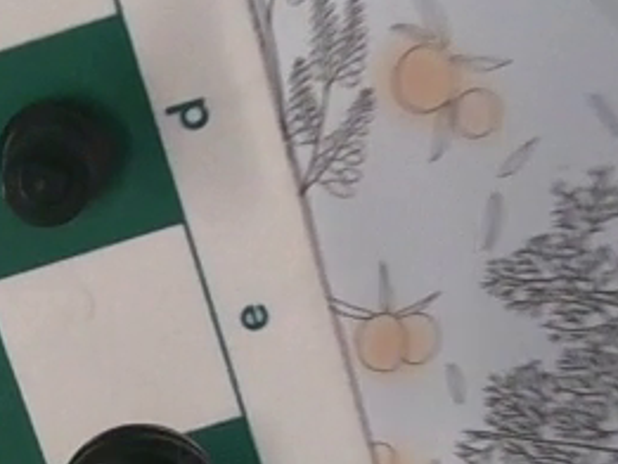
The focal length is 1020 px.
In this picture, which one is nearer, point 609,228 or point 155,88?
point 155,88

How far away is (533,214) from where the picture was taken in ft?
0.621

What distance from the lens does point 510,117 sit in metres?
0.185

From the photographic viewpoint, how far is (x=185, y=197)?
17.5 cm

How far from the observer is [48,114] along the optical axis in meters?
0.161

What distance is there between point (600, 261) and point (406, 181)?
0.039 metres

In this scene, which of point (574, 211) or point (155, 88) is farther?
point (574, 211)

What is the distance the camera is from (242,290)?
0.180 m

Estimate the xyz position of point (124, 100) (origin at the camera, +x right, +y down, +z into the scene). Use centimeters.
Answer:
(-3.1, -2.2, 16.9)

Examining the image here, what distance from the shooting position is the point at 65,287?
0.173 meters

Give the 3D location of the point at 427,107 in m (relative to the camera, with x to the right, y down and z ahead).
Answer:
(0.019, -0.021, 0.181)

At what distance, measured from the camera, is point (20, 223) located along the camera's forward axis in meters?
0.169

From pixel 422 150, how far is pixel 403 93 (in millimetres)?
11

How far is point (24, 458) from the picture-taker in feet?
0.583

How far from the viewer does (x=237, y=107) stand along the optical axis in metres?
0.174

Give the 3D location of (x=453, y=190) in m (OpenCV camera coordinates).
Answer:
(0.024, -0.007, 0.185)

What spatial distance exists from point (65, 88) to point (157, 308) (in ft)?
0.136

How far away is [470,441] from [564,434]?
1.8 cm

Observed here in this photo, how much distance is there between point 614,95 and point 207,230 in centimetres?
7.5

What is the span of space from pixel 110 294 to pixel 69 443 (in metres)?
0.029
